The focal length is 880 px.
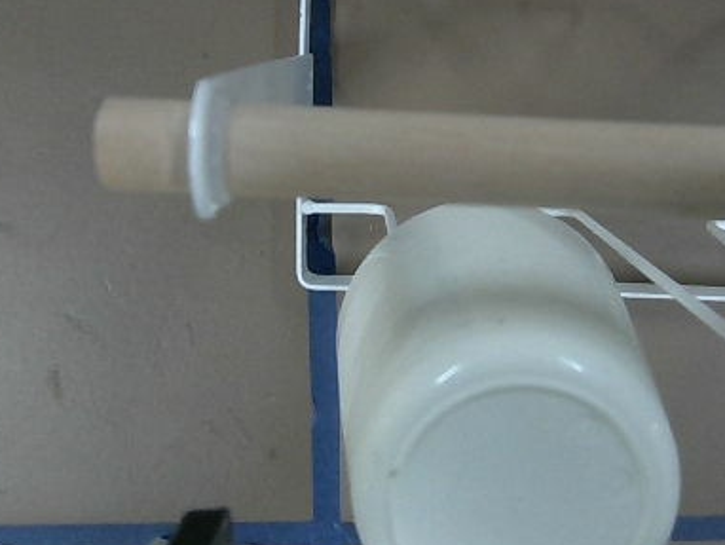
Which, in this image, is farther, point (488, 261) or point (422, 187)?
point (488, 261)

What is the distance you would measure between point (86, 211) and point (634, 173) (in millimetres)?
227

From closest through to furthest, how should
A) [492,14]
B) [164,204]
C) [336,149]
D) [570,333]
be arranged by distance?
[336,149], [570,333], [492,14], [164,204]

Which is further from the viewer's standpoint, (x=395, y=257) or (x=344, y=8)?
(x=344, y=8)

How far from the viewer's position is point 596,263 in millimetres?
189

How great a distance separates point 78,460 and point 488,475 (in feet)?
0.716

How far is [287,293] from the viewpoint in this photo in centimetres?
30.9

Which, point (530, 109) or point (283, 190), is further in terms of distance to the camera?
point (530, 109)

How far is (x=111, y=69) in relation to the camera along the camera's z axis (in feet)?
0.961

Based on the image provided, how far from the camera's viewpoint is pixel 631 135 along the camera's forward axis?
0.397ft

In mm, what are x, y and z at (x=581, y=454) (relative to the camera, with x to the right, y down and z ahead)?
(36, 30, 147)

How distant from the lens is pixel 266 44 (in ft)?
0.945

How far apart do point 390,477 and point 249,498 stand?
0.624 ft

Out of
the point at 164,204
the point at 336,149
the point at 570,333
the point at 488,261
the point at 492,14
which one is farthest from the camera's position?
the point at 164,204

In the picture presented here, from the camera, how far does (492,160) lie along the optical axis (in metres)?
0.121

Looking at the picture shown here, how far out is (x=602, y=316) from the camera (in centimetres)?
16.1

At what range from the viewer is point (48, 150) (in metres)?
0.301

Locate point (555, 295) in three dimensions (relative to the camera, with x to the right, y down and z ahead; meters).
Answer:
(0.035, 0.004, 0.161)

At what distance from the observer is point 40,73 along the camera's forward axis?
0.294 metres

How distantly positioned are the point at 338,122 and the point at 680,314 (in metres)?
0.219

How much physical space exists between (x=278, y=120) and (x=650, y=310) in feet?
0.715

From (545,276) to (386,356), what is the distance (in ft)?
0.113

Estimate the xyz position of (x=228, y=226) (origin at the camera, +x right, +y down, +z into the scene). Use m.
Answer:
(-0.045, -0.016, 0.304)
